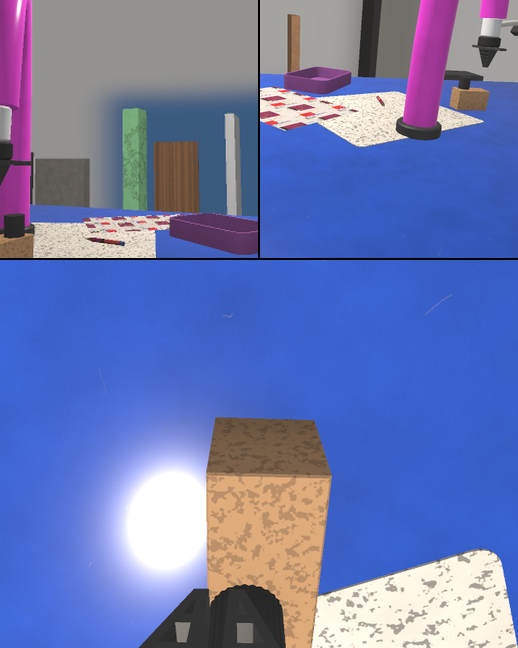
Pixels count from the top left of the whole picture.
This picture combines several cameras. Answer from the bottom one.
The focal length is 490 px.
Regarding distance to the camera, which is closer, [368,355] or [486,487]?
[368,355]

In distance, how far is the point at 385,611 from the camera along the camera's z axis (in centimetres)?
26.3

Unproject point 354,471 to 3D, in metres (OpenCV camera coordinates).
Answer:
(0.044, 0.008, 0.227)

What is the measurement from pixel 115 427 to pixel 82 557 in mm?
75

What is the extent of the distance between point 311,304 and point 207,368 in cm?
5.0

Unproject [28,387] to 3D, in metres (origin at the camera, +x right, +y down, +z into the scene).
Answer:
(-0.097, -0.028, 0.207)

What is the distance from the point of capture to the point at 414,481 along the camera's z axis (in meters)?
0.230

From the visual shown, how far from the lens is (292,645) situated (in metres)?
0.203

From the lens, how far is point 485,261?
7.41 inches

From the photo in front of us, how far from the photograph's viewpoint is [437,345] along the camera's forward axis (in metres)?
0.202

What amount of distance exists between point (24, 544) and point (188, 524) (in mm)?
82

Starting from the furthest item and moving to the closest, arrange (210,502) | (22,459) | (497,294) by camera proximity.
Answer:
(22,459)
(497,294)
(210,502)

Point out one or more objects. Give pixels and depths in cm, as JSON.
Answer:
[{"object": "box", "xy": [269, 514], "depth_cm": 17.4}]

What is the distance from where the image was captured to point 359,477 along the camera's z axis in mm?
229

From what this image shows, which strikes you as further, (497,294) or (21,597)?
(21,597)

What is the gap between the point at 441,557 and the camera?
25.0 cm

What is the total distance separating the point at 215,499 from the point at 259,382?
6.1 cm

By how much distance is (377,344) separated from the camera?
20.2cm
